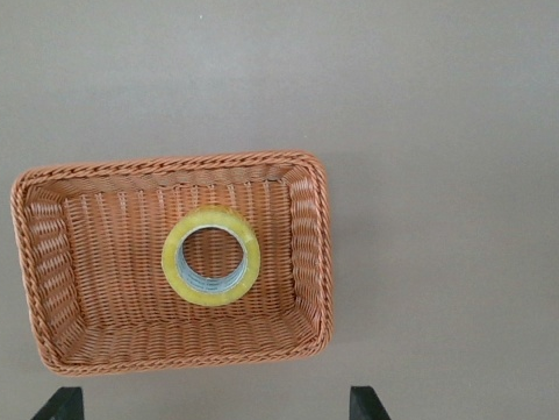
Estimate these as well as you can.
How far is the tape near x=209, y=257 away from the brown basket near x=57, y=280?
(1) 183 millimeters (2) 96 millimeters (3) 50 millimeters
(1)
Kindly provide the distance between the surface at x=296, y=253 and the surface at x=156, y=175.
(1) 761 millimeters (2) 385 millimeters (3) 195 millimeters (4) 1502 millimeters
(3)
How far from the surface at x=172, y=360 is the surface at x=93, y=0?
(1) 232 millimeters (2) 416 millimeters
(2)
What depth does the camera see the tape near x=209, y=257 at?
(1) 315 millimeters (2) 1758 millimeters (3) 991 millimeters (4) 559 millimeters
(4)
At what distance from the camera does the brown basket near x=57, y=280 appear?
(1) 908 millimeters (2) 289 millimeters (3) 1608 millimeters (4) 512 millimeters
(4)
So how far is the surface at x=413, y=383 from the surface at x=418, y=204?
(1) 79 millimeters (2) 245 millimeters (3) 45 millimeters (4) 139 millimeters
(2)
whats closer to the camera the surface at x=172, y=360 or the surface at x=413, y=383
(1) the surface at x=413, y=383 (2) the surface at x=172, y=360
(2)
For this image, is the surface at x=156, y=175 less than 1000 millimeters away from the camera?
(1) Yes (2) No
(1)
